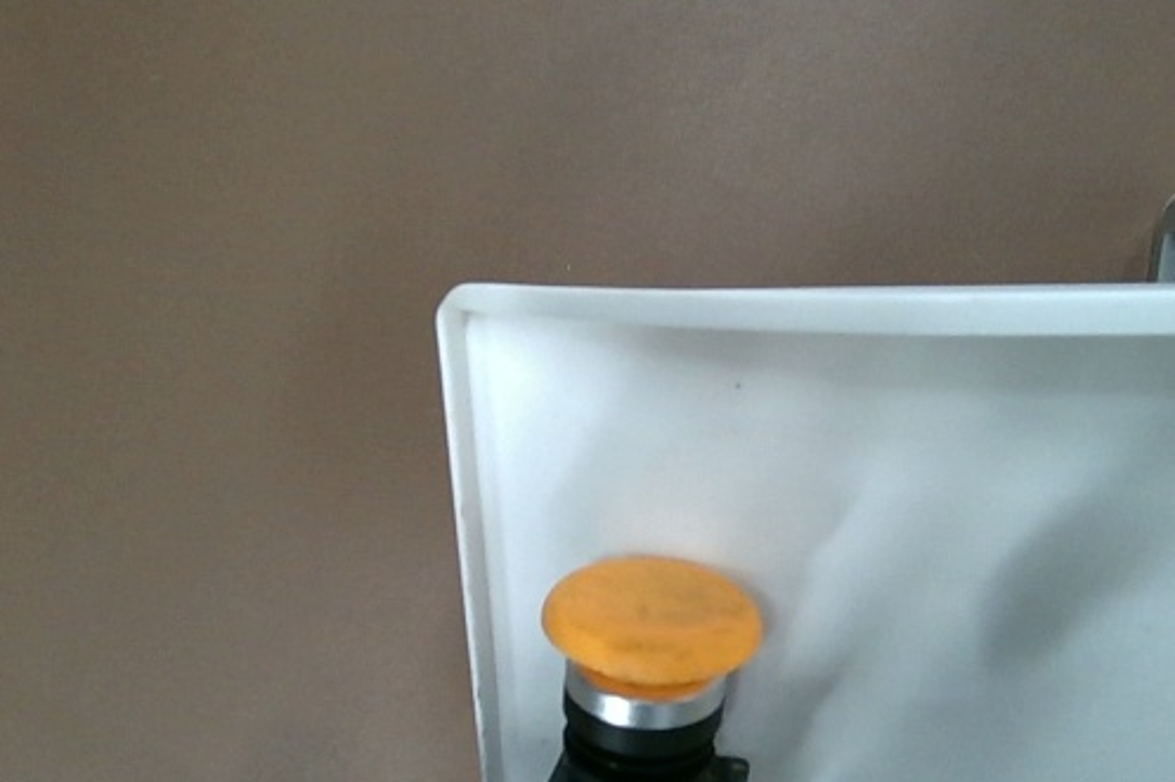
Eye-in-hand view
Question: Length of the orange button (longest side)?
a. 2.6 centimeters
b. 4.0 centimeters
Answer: b

